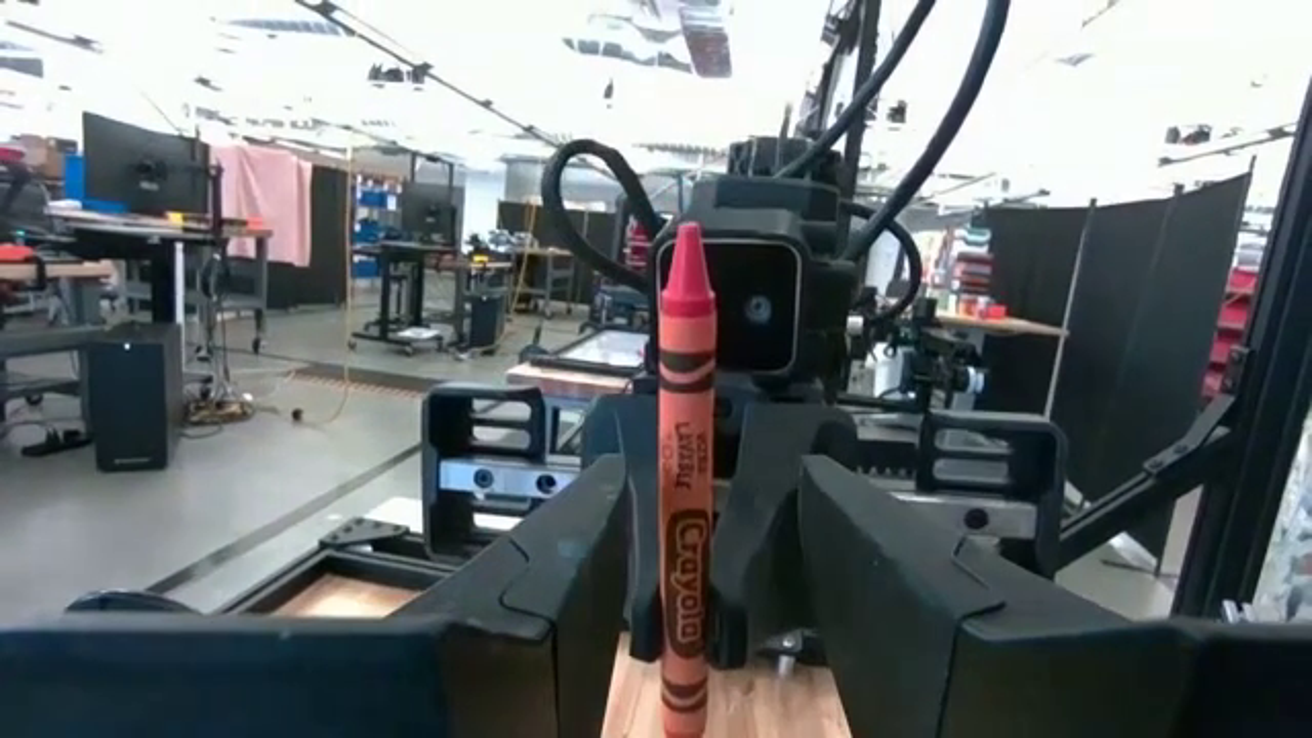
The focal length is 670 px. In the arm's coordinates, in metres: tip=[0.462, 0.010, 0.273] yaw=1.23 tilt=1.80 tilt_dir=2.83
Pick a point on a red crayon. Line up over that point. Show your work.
Red crayon: at (687, 472)
Spot straight below the gripper: (709, 589)
Offset right in the image ≈ -0.007 m
Offset up in the image ≈ -0.007 m, ignoring height (the point only appears above the landing spot because of the viewpoint)
Image right, in the arm's axes = (cos(yaw), sin(yaw)) = (cos(1.23), sin(1.23)) = (0.334, 0.942)
Image up, in the arm's axes = (-sin(yaw), cos(yaw)) = (-0.942, 0.334)
Move = offset right · image right + offset up · image up = -0.007 · (0.334, 0.942) + (-0.007) · (-0.942, 0.334) = (0.004, -0.009) m
Goal = tip + move = (0.462, 0.010) + (0.004, -0.009) = (0.466, 0.001) m
Length of the move = √(0.004² + (-0.009)²) = 0.010 m
Lined up before moving (within 0.02 m)? 0.010 < 0.02, so yes
